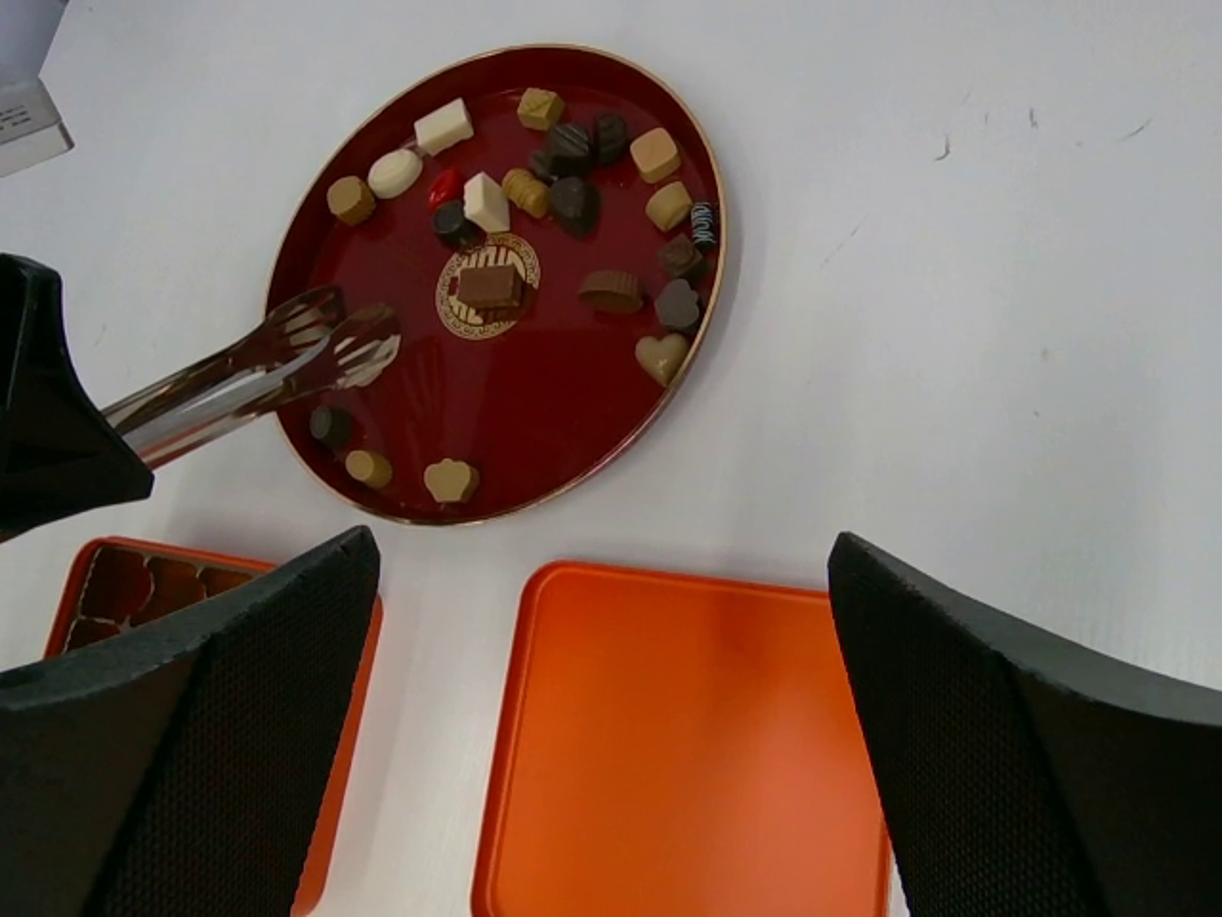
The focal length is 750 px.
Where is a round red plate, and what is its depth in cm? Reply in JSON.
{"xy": [537, 402], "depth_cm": 41.7}
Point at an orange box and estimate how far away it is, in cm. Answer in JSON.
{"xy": [111, 597], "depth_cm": 44.9}
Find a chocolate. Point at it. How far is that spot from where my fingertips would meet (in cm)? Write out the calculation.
Where the fingertips would meet: pixel (599, 548), depth ≈ 14.9 cm
Chocolate: pixel (569, 199), depth ≈ 42.4 cm
Forward = object depth − fingertip depth = 42.4 − 14.9 = 27.5 cm
Right of the fingertips ≈ -2.2 cm
Down from the fingertips ≈ -16.4 cm
Straight-line distance = √(forward² + right² + down²) = √(27.5² + (-2.2)² + (-16.4)²) = 32.1 cm
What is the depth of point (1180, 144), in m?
0.338
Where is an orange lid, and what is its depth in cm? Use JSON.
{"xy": [680, 768], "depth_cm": 34.5}
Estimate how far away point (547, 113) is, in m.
0.450
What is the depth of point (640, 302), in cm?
39.9
